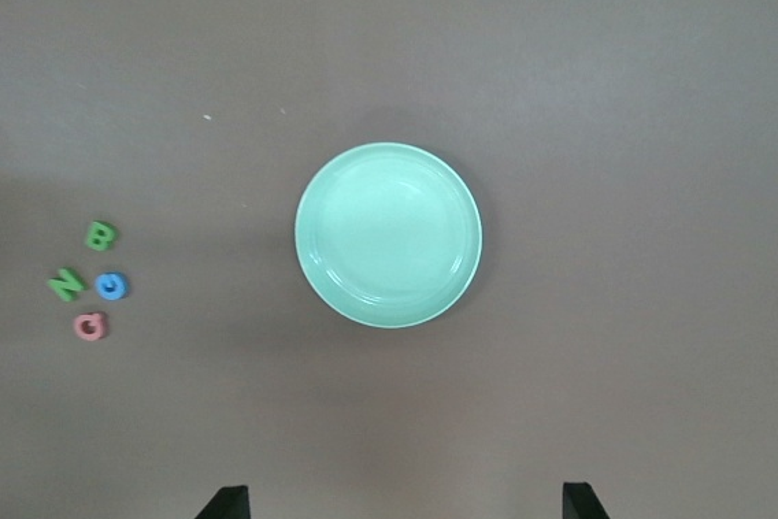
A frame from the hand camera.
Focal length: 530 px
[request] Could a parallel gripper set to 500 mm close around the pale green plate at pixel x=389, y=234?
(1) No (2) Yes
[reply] 2
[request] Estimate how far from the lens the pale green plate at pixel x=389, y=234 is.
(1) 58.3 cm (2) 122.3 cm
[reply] 1
